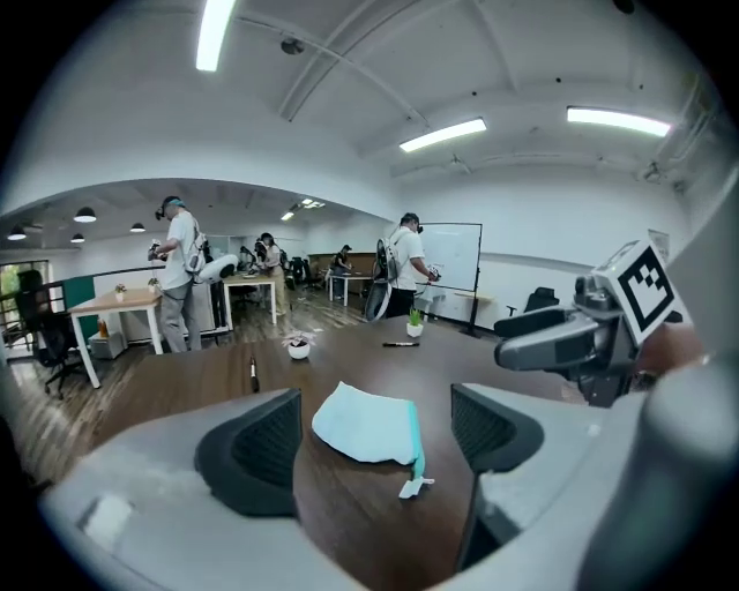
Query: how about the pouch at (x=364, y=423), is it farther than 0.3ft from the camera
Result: Yes
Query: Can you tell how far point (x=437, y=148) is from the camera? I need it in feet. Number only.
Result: 7.4
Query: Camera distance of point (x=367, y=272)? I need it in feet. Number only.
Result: 14.6
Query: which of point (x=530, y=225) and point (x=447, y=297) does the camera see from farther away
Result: point (x=447, y=297)
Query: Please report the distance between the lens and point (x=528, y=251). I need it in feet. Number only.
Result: 7.0
